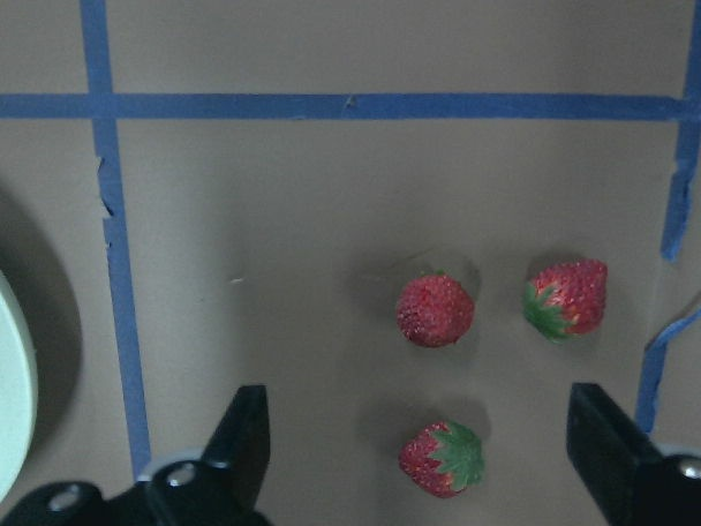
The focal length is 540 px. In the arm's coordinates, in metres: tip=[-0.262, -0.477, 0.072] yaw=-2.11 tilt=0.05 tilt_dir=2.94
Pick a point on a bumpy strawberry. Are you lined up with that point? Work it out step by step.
Bumpy strawberry: at (565, 299)
Where the gripper would land: (407, 335)
Gap right in the image ≈ 0.061 m
Gap up in the image ≈ 0.015 m
Image right, in the arm's axes = (cos(yaw), sin(yaw)) = (cos(-2.11), sin(-2.11)) = (-0.513, -0.858)
Image up, in the arm's axes = (-sin(yaw), cos(yaw)) = (0.858, -0.513)
Move = gap right × image right + gap up × image up = 0.061 × (-0.513, -0.858) + 0.015 × (0.858, -0.513) = (-0.018, -0.060) m
New position = tip + move = (-0.262, -0.477) + (-0.018, -0.060) = (-0.280, -0.537) m
Length of the move = √((-0.018)² + (-0.060)²) = 0.063 m
Lined up (within 0.02 m)? 0.063 ≥ 0.02, so no
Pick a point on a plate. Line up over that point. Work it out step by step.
Plate: at (19, 385)
Where the gripper would land: (407, 335)
Gap right in the image ≈ -0.166 m
Gap up in the image ≈ -0.022 m
Image right, in the arm's axes = (cos(yaw), sin(yaw)) = (cos(-2.11), sin(-2.11)) = (-0.513, -0.858)
Image up, in the arm's axes = (-sin(yaw), cos(yaw)) = (0.858, -0.513)
Move = gap right × image right + gap up × image up = -0.166 × (-0.513, -0.858) + (-0.022) × (0.858, -0.513) = (0.066, 0.154) m
New position = tip + move = (-0.262, -0.477) + (0.066, 0.154) = (-0.196, -0.323) m
Length of the move = √(0.066² + 0.154²) = 0.168 m
Lined up already (within 0.02 m)? 0.168 ≥ 0.02, so no
